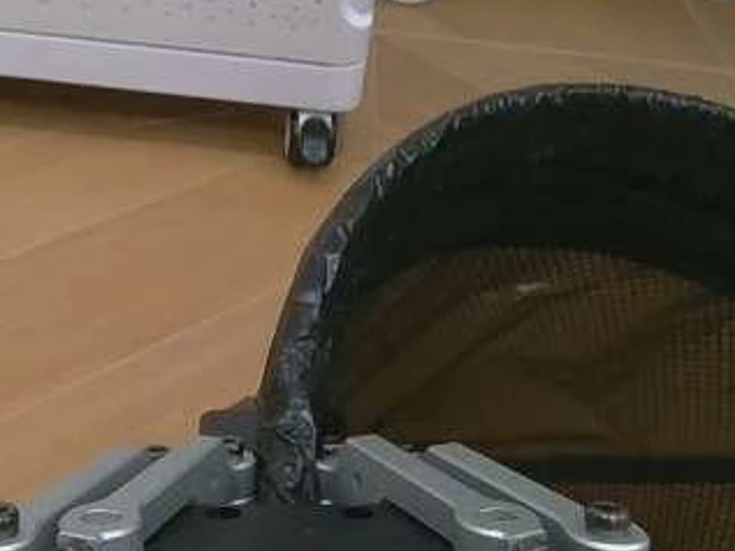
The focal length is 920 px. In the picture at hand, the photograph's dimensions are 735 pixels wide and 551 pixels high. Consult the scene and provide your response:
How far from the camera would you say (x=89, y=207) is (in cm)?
70.9

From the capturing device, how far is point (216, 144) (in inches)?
31.68

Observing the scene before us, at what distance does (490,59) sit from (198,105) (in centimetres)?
35.1

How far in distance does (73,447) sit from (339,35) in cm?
38.7

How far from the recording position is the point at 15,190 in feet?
2.326

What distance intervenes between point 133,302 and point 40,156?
8.00 inches

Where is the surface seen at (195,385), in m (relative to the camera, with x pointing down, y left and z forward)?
(0.072, 0.111, 0.587)

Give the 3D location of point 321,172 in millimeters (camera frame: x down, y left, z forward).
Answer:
(-90, 41, 798)

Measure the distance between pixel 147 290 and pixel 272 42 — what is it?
0.231m

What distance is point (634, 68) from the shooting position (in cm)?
104.8

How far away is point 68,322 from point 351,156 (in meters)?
0.322

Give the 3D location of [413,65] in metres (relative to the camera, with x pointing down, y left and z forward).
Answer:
(-0.225, -0.049, 0.985)

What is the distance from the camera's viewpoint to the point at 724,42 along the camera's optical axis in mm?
1140

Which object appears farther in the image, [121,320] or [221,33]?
[221,33]

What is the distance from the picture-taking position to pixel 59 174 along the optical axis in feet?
2.412

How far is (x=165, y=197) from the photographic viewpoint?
2.414ft

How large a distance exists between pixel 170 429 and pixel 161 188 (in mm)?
258

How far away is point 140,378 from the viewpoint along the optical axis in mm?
582

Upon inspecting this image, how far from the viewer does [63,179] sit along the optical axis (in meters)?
0.733
